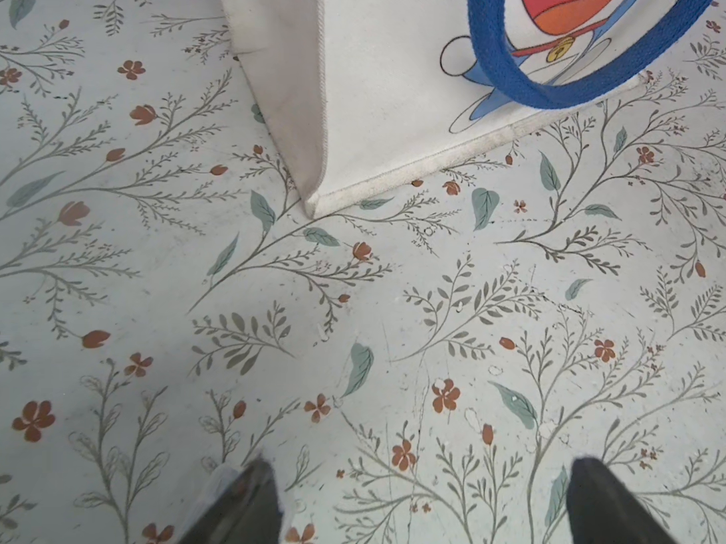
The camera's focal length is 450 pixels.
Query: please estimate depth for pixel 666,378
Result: 10 in
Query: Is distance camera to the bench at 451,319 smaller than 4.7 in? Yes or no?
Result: no
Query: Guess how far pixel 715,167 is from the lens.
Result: 12 in
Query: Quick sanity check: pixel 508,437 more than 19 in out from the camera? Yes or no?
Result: no
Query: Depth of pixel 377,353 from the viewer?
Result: 10 in
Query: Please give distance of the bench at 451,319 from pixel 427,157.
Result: 4 in
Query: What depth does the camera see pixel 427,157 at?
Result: 11 in
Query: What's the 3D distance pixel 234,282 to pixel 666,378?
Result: 10 in
